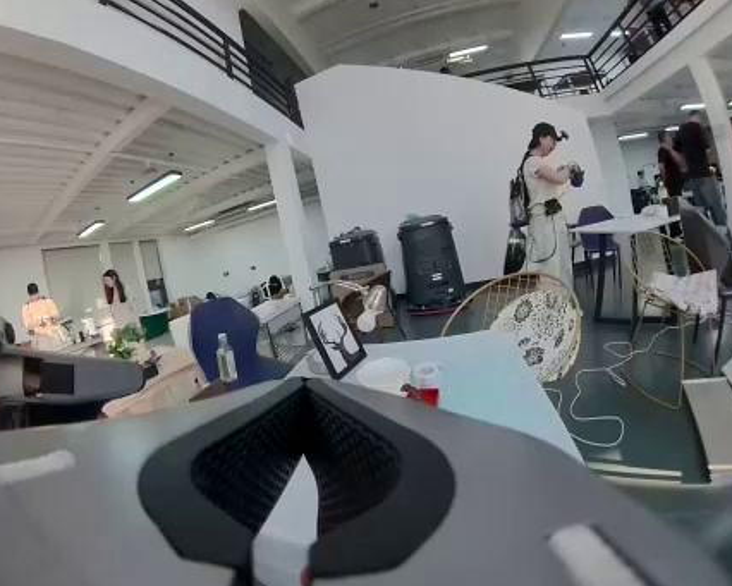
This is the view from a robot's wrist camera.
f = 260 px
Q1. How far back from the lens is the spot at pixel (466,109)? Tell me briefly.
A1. Estimated at 9.1ft.

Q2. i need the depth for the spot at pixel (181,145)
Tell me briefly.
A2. Around 7.4ft.

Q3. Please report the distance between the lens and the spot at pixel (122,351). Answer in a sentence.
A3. It's roughly 3.5ft from the lens.

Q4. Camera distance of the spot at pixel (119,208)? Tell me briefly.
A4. Estimated at 10.1ft.

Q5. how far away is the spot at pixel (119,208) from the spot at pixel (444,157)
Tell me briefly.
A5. Close to 17.2ft.

